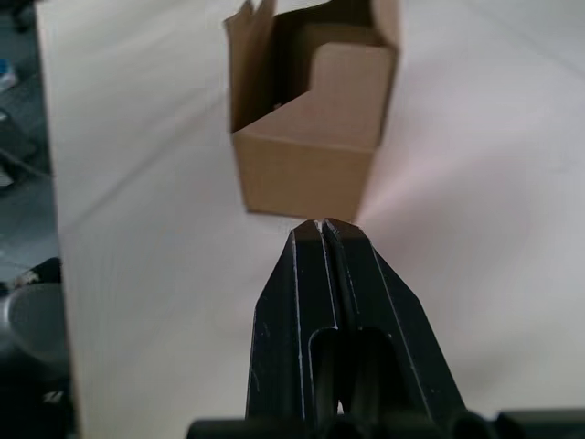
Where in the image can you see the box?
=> (315, 119)
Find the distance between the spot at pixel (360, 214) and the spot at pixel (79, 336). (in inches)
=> 6.1 inches.
